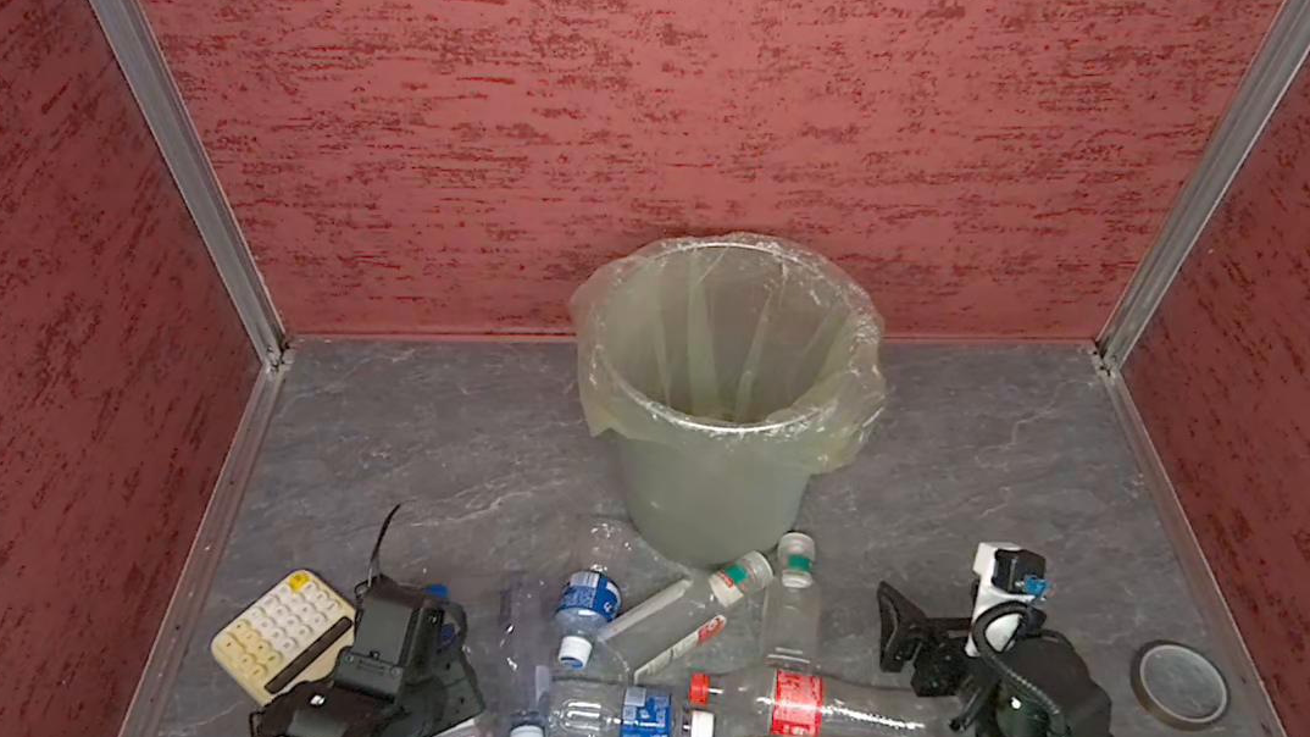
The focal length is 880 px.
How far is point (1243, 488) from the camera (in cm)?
100.7
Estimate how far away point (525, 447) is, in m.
1.126
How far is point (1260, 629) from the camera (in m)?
0.989
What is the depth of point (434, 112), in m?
0.994
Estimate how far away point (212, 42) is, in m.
0.941
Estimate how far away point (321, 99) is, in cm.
99.3
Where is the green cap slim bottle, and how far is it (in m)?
(678, 611), 0.967 m
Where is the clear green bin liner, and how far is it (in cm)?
(775, 342), 98.0 cm
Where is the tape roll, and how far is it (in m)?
(1177, 677), 0.936 m
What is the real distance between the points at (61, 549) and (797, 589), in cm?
73.8
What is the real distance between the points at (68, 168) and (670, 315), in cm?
61.0
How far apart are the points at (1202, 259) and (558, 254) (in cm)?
80.4
